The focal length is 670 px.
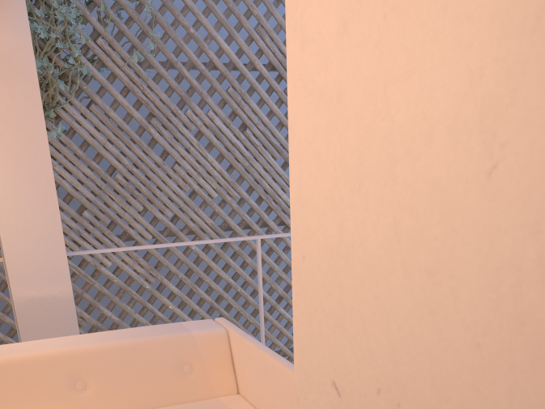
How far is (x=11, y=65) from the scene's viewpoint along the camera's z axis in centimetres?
174

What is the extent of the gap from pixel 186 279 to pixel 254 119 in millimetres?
887

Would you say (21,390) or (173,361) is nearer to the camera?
(21,390)

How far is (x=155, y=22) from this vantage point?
142 inches

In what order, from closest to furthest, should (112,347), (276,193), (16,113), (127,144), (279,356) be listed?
(279,356) → (112,347) → (16,113) → (127,144) → (276,193)

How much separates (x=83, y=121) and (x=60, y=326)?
1753mm

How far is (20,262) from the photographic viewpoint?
1.75m

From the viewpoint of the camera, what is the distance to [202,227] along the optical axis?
3704 mm

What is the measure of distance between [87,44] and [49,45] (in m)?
0.21

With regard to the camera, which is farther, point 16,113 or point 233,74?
point 233,74

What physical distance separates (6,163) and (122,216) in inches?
69.6

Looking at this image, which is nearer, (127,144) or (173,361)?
(173,361)

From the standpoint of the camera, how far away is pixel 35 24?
3.08 meters

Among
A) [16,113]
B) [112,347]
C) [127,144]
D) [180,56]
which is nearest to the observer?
[112,347]

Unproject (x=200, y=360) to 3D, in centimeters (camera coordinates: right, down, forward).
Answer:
(-17, 35, 154)

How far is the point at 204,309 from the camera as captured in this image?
5.10 metres

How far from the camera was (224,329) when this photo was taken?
159cm

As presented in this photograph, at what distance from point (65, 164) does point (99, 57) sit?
0.49 metres

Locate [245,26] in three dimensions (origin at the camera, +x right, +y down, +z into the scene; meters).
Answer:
(-0.13, -0.81, 3.77)

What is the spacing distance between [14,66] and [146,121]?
5.92ft

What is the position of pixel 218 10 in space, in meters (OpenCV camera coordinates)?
(-0.26, -0.86, 3.70)

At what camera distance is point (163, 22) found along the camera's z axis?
3.56 meters

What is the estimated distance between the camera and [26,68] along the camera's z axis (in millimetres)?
1748
